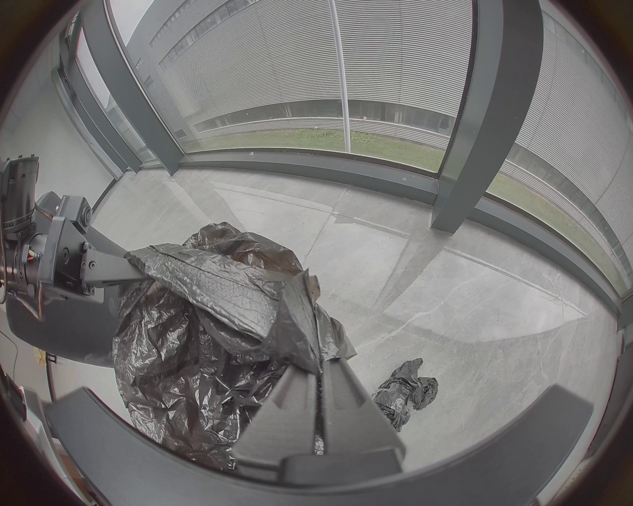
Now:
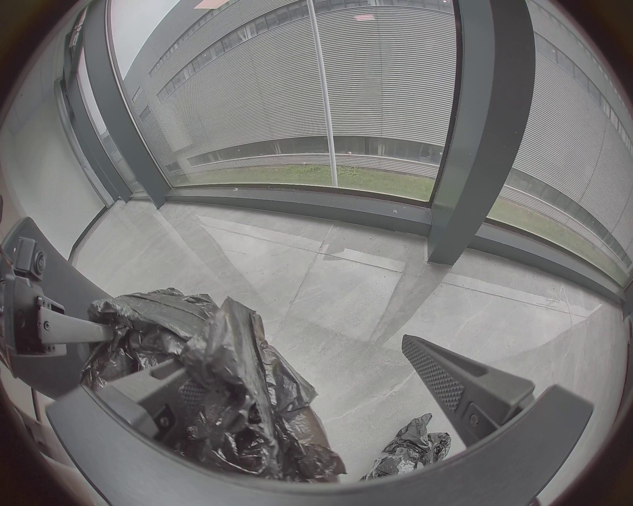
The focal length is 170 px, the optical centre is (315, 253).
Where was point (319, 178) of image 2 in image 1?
[332, 143]
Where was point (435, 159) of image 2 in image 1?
[446, 133]
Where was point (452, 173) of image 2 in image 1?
[459, 148]
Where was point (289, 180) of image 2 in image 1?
[304, 144]
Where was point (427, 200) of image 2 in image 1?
[436, 171]
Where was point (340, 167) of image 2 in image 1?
[354, 133]
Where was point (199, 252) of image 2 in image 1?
[218, 213]
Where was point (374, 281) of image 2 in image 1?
[380, 240]
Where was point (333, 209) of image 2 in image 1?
[346, 173]
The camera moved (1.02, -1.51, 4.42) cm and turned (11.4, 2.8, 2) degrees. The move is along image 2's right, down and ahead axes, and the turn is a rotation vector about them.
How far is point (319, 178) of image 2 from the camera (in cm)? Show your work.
Match in image 1: (332, 143)
Lens distortion: too large to triangulate
Depth by eye ≈ 49.7 cm
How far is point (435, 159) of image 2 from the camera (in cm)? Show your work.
Match in image 1: (446, 133)
Lens distortion: too large to triangulate
Depth by eye ≈ 31.0 cm
